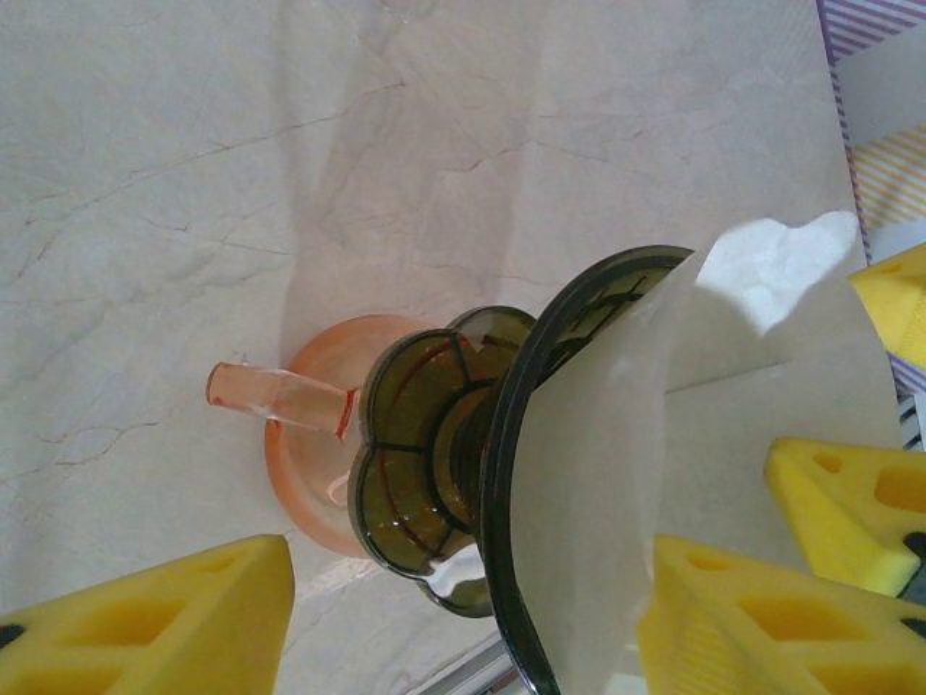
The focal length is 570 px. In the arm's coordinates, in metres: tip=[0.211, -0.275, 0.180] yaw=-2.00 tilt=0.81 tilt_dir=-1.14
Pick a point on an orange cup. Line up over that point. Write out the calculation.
Orange cup: pixel (311, 449)
Going straight down, the gripper lands at: (228, 483)
Gap right in the image ≈ 0.030 m
Gap up in the image ≈ 0.013 m
Image right, in the arm's axes = (cos(yaw), sin(yaw)) = (cos(-2.00), sin(-2.00)) = (-0.416, -0.909)
Image up, in the arm's axes = (-sin(yaw), cos(yaw)) = (0.909, -0.416)
Move = gap right × image right + gap up × image up = 0.030 × (-0.416, -0.909) + 0.013 × (0.909, -0.416) = (-0.001, -0.033) m
Target = tip + move = (0.211, -0.275) + (-0.001, -0.033) = (0.210, -0.308) m
Distance to move = √((-0.001)² + (-0.033)²) = 0.033 m
Already lined up (within 0.02 m)? 0.033 ≥ 0.02, so no
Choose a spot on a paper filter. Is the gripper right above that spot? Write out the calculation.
Paper filter: pixel (680, 478)
Going straight down, the gripper lands at: (228, 483)
Gap right in the image ≈ 0.066 m
Gap up in the image ≈ 0.010 m
Image right, in the arm's axes = (cos(yaw), sin(yaw)) = (cos(-2.00), sin(-2.00)) = (-0.416, -0.909)
Image up, in the arm's axes = (-sin(yaw), cos(yaw)) = (0.909, -0.416)
Move = gap right × image right + gap up × image up = 0.066 × (-0.416, -0.909) + 0.010 × (0.909, -0.416) = (-0.018, -0.064) m
Target = tip + move = (0.211, -0.275) + (-0.018, -0.064) = (0.193, -0.339) m
Distance to move = √((-0.018)² + (-0.064)²) = 0.066 m
Lined up (within 0.02 m)? 0.066 ≥ 0.02, so no
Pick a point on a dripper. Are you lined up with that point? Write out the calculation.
Dripper: pixel (434, 449)
Going straight down, the gripper lands at: (228, 483)
Gap right in the image ≈ 0.037 m
Gap up in the image ≈ 0.016 m
Image right, in the arm's axes = (cos(yaw), sin(yaw)) = (cos(-2.00), sin(-2.00)) = (-0.416, -0.909)
Image up, in the arm's axes = (-sin(yaw), cos(yaw)) = (0.909, -0.416)
Move = gap right × image right + gap up × image up = 0.037 × (-0.416, -0.909) + 0.016 × (0.909, -0.416) = (-0.001, -0.040) m
Target = tip + move = (0.211, -0.275) + (-0.001, -0.040) = (0.210, -0.315) m
Distance to move = √((-0.001)² + (-0.040)²) = 0.040 m
Lined up (within 0.02 m)? 0.040 ≥ 0.02, so no
